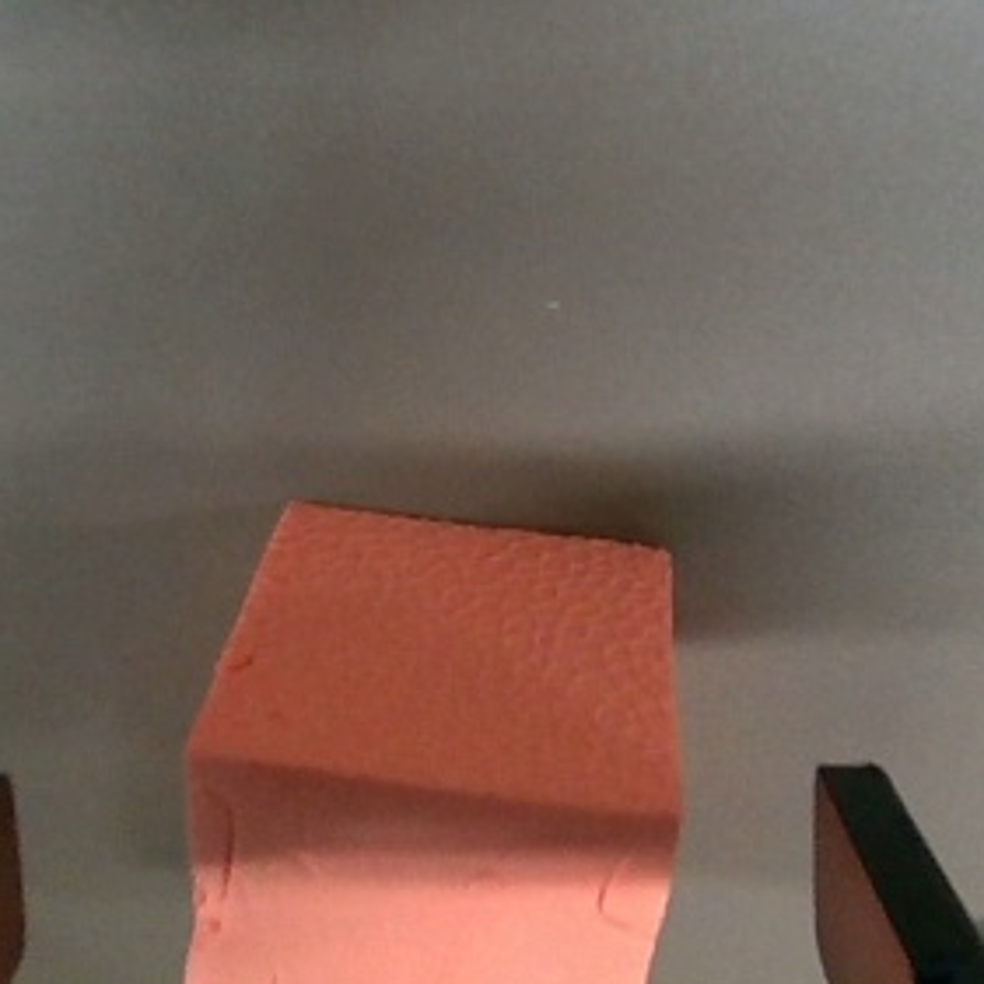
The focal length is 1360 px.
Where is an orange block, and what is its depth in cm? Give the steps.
Position in the image: (435, 747)
Edge pixels: (190, 818), (672, 844)
Size in the image = √((672 - 190)² + (844 - 818)²) = 483 px
Actual size ≈ 5.4 cm
Distance = focal length × actual size / size in the image = 1360 × 5.4 / 483 = 15.2 cm
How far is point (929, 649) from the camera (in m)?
0.209
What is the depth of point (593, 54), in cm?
18.1
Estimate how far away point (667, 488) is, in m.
0.203
